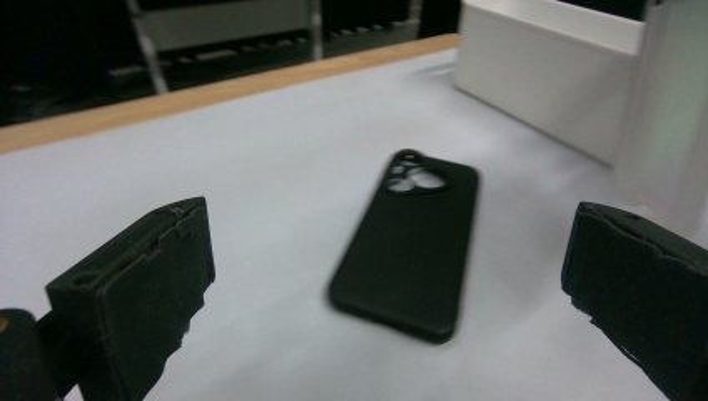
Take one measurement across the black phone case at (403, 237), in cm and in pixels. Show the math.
Actual size ~ 7.2 cm
Opposite edges: (361, 223), (464, 259)
Apparent size = sqrt((464 - 361)**2 + (259 - 223)**2) = 109 px
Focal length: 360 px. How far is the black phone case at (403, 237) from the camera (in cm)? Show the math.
Distance = focal length * actual size / apparent size = 360 * 7.2 / 109 = 23.8 cm
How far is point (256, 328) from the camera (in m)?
0.203
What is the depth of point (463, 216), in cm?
26.0
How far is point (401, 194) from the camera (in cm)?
27.3
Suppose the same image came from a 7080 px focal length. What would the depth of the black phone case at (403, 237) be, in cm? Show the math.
Distance = focal length * actual size / apparent size = 7080 * 7.2 / 109 = 467.7 cm
